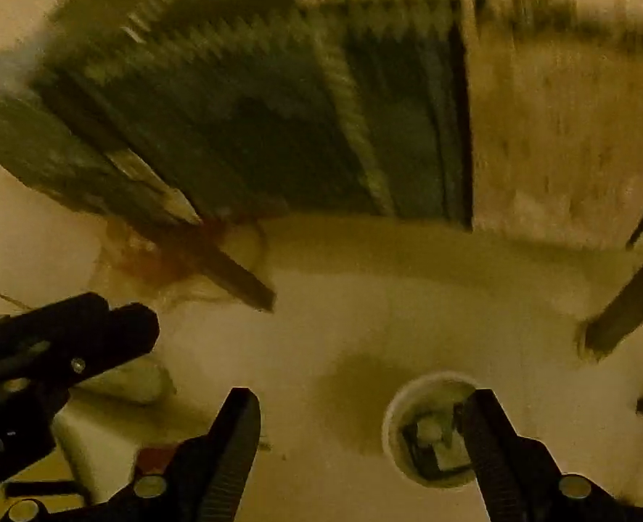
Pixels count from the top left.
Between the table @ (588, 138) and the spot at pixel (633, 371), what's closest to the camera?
table @ (588, 138)
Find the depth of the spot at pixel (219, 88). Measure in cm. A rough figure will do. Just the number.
25
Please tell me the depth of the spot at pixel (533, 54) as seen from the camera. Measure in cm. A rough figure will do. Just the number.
17
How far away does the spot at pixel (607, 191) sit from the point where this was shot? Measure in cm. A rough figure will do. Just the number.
24
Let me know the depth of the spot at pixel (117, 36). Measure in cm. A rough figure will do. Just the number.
23
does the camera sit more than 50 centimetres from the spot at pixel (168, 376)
yes
